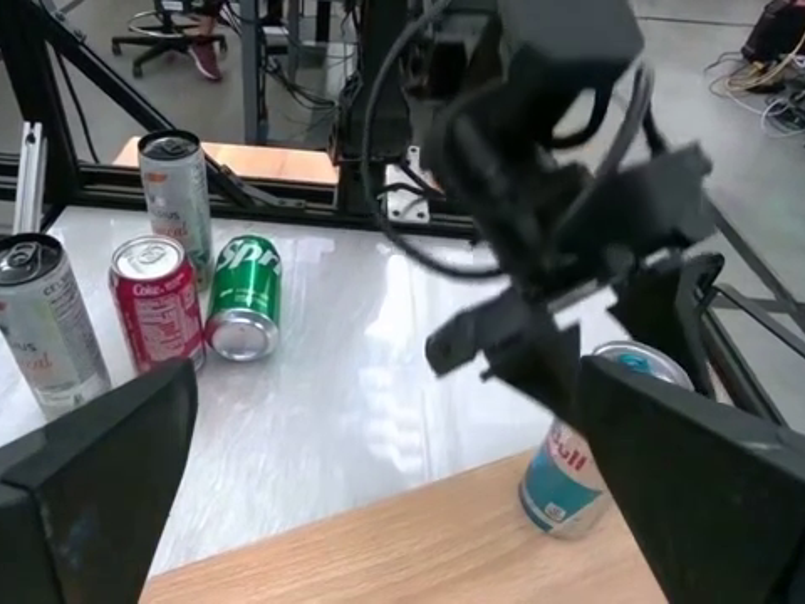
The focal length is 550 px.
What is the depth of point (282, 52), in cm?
297.0
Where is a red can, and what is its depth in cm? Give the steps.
Position in the image: (155, 291)
Opposite edges: (118, 311), (197, 297)
Size in pixels = √((197 - 118)² + (311 - 297)²) = 80 px
True size ≈ 6.1 cm
Depth = focal length · true size / size in pixels = 550 · 6.1 / 80 = 41.9 cm
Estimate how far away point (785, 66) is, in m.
3.354
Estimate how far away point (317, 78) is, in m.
2.973
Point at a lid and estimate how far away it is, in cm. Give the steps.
Position in the image: (146, 259)
Opposite edges: (113, 257), (183, 257)
Size in pixels = 183 - 113 = 70 px
True size ≈ 5.4 cm
Depth = focal length · true size / size in pixels = 550 · 5.4 / 70 = 42.4 cm
